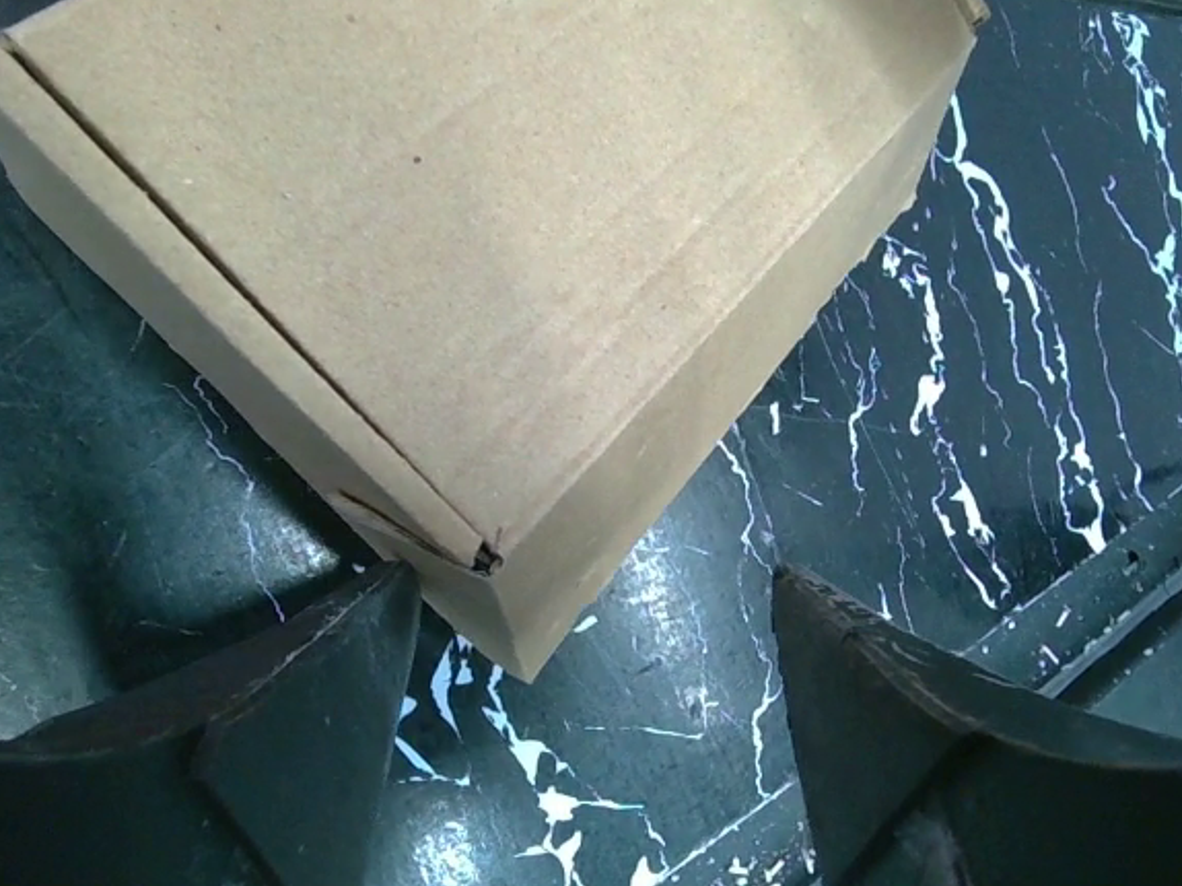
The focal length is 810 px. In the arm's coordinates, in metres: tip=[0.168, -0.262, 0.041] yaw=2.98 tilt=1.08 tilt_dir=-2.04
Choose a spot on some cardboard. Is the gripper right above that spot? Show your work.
Cardboard: at (489, 235)
Going straight down, the gripper lands at: (584, 583)
Gap right in the picture ≈ -0.030 m
Gap up in the picture ≈ 0.053 m
Picture right, in the arm's axes = (cos(yaw), sin(yaw)) = (cos(2.98), sin(2.98)) = (-0.987, 0.161)
Picture up, in the arm's axes = (-sin(yaw), cos(yaw)) = (-0.161, -0.987)
Move = gap right × picture right + gap up × picture up = -0.030 × (-0.987, 0.161) + 0.053 × (-0.161, -0.987) = (0.021, -0.057) m
Goal = tip + move = (0.168, -0.262) + (0.021, -0.057) = (0.189, -0.319) m
Length of the move = √(0.021² + (-0.057)²) = 0.061 m
Lined up (within 0.02 m)? 0.061 ≥ 0.02, so no
